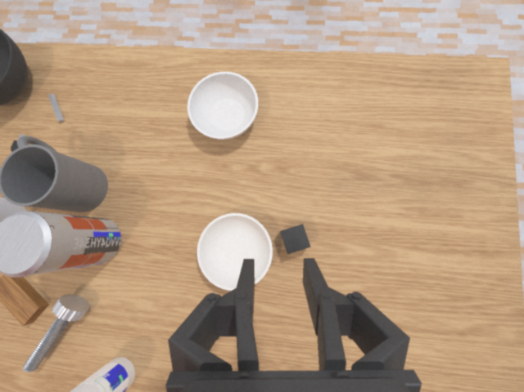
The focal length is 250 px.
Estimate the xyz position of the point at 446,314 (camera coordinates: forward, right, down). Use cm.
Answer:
(32.6, 23.7, 15.3)

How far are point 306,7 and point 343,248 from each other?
1.302 metres

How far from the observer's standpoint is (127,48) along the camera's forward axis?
16.43 inches

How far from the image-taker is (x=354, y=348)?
32.7 cm

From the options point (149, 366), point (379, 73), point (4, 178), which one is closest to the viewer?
point (4, 178)

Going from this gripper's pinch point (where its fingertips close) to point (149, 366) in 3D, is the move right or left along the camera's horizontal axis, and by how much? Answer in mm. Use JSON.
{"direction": "left", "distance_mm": 163}

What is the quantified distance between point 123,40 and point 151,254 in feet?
4.378

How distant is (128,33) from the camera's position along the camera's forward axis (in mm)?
1250

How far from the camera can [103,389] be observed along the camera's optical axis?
28.6 cm

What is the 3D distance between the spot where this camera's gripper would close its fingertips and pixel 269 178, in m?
0.214

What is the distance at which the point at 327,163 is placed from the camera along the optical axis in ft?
1.201

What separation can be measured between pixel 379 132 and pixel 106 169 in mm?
414

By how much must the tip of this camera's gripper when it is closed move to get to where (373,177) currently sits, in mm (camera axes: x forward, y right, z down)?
(191, 147, -77)

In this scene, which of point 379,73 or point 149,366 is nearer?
point 149,366

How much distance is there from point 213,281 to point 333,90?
1.063 ft

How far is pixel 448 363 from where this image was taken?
317 millimetres

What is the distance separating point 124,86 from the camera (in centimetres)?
40.7

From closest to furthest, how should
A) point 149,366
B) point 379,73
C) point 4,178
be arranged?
point 4,178 < point 149,366 < point 379,73

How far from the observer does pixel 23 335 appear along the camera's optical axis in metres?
0.358

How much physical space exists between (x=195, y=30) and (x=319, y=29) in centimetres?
59.3

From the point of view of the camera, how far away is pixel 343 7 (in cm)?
119.1

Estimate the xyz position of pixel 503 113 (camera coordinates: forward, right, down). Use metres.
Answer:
(0.359, 0.343, -0.117)

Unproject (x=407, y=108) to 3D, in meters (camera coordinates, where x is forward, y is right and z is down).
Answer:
(0.370, 0.213, -0.129)

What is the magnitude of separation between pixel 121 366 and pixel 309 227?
1.008 ft
